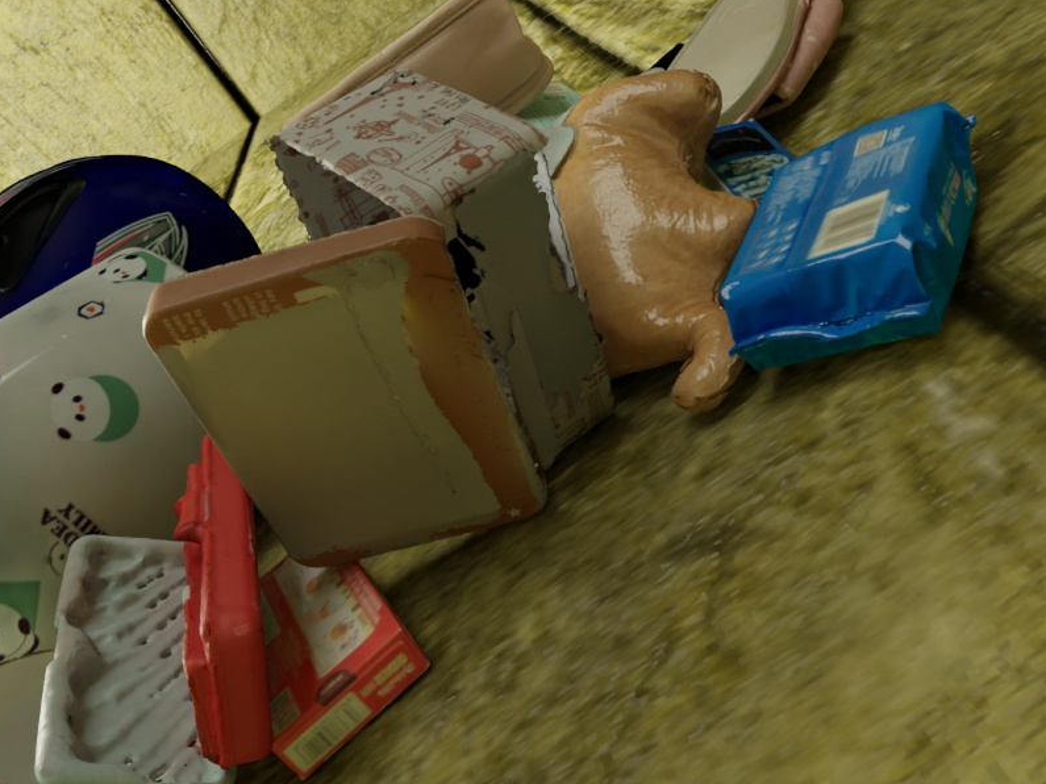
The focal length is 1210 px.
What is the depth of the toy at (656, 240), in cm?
63.4
